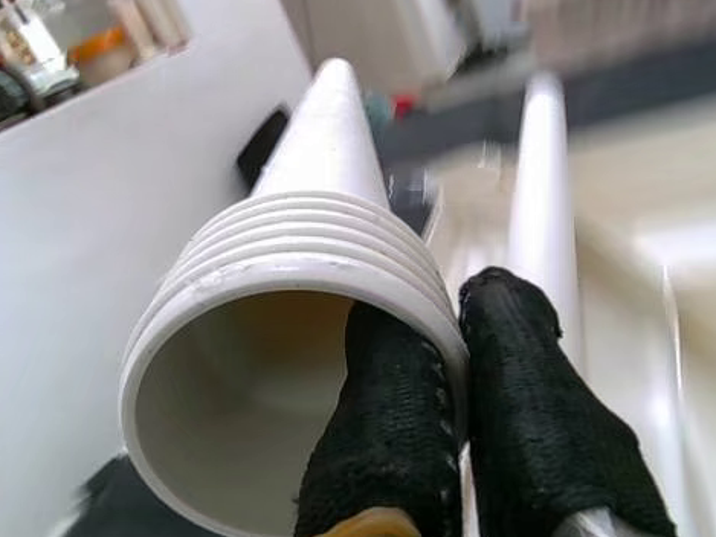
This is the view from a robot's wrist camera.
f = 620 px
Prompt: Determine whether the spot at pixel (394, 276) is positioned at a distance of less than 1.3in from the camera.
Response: no

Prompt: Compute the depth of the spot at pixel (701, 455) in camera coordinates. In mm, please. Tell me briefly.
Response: From the lens, the spot at pixel (701, 455) is about 180mm away.

